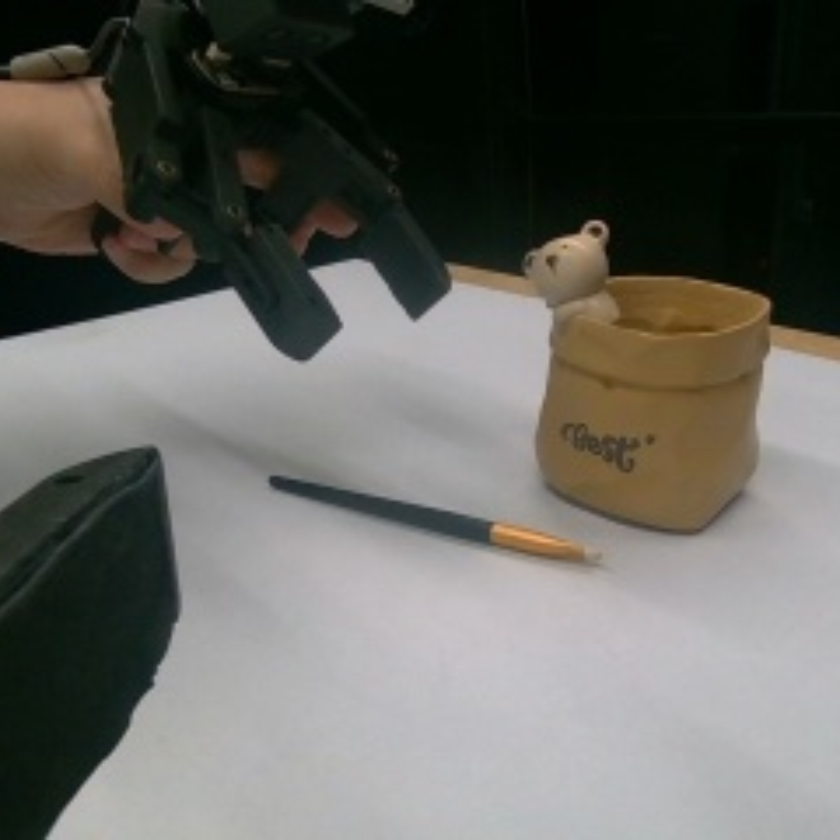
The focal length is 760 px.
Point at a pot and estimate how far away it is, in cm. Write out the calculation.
Pixel: (649, 407)
Endpoints: (547, 386), (758, 416)
Size in pixels = sqrt((758 - 547)**2 + (416 - 386)**2) = 213 px
True size ~ 7.7 cm
Depth = focal length * true size / size in pixels = 760 * 7.7 / 213 = 27.5 cm
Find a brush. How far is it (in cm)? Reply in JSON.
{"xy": [432, 516], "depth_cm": 28.8}
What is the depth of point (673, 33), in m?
1.605
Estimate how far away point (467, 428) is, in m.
0.373
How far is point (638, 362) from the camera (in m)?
0.253
